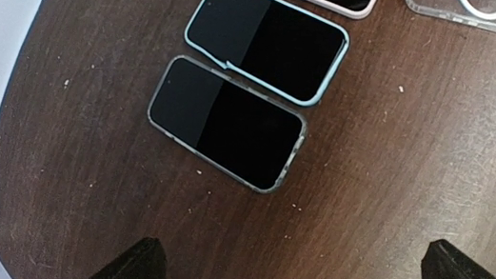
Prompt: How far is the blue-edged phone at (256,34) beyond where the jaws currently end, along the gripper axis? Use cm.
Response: 22.0

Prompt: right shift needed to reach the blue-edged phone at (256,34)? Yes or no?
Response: No.

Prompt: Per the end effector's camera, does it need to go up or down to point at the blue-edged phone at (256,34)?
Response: up

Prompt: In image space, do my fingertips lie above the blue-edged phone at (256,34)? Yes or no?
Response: No.

